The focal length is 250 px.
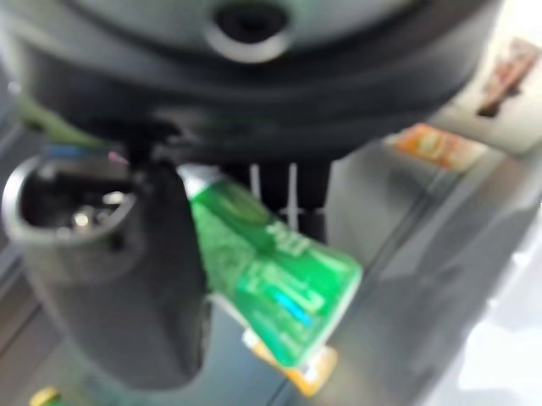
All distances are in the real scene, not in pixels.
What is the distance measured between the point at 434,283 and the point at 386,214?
183mm

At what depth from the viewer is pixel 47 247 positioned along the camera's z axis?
1.71 inches

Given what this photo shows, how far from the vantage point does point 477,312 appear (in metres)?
0.099

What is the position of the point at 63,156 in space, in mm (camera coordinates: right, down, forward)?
(-41, -11, 51)

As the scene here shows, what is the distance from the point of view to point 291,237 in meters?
0.088

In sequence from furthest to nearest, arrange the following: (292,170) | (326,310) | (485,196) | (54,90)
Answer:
(485,196)
(292,170)
(326,310)
(54,90)

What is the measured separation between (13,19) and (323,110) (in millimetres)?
53

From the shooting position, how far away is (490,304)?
96 mm

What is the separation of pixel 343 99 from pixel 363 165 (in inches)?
12.92

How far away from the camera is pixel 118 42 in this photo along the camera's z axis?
40 millimetres

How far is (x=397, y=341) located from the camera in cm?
14.3

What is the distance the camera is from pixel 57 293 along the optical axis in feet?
0.159

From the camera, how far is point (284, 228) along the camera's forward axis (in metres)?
0.091

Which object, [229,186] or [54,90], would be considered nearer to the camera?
[54,90]

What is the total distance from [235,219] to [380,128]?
52mm

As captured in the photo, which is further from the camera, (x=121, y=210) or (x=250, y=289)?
(x=250, y=289)

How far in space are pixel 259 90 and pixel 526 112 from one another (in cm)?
18.0

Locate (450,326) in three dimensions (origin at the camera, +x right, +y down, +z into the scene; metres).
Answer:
(0.077, 0.049, 0.109)

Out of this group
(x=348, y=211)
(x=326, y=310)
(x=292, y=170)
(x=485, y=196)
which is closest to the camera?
(x=326, y=310)

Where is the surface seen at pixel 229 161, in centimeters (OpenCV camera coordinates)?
(-1.2, -1.4, 7.3)

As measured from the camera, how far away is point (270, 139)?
61 mm

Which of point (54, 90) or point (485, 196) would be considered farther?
point (485, 196)

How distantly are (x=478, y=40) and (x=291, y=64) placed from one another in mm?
37
